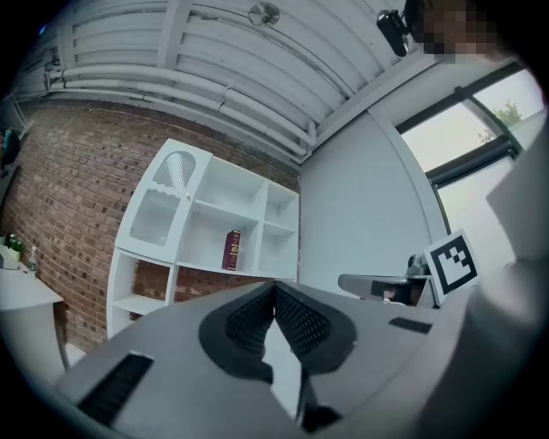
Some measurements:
Input: Report the depth value at the point at 181,298. I need it in centimetres. No need to be exact.
Output: 64
Input: I'd like the distance from the camera to the point at 357,111. I need it in centimetres. No need to be exact.
Output: 96
Input: Tell me how far it is between the point at 278,288 and the point at 216,163. I need it in centimetres. No need to be exact.
Output: 87
Input: If I'm looking through this camera, how far away is the point at 216,163 in centimetres? No need to be exact.
Output: 76
Input: Assess if the point at 278,288 is at a larger distance from the camera than the point at 337,154.
Output: no
Input: Of the point at 265,256 and the point at 178,285, which has the smaller depth?
Output: point at 178,285
Input: Estimate how far the point at 337,154 lies from the point at 178,285 in the physical scene. I need it in centimetres. No need to be exact.
Output: 178
Input: How far off is the point at 357,111 from the point at 265,256 in centimetres? No need to be exact.
Output: 165
